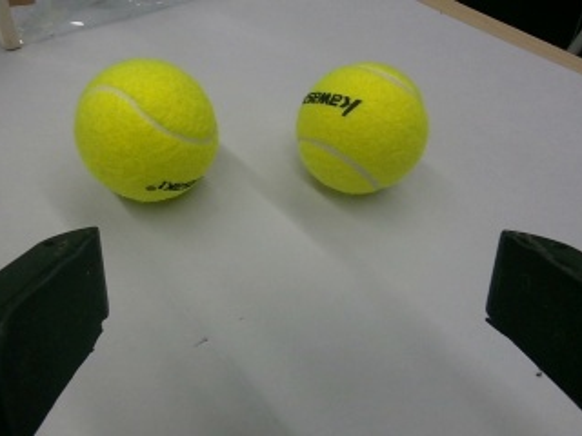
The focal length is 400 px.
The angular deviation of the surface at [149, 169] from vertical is 13°.
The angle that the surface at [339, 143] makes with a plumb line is 17°.
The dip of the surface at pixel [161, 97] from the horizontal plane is 28°.
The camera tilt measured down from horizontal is 51°.
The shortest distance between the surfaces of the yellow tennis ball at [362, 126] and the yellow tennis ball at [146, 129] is 42 mm.
